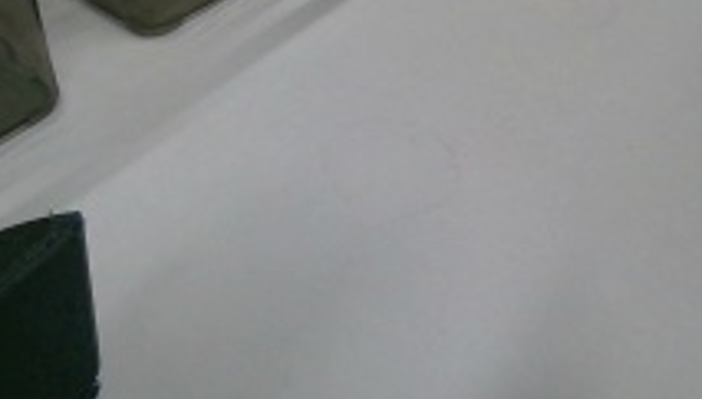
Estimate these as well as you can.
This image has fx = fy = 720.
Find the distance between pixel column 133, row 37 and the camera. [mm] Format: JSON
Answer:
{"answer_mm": 237}
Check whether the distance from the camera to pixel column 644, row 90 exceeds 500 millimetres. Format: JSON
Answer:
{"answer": false}
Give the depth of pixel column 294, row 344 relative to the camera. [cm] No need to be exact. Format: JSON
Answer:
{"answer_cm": 17}
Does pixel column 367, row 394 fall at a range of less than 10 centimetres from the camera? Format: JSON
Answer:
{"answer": false}
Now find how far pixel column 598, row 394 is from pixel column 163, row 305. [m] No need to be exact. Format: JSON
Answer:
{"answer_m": 0.10}
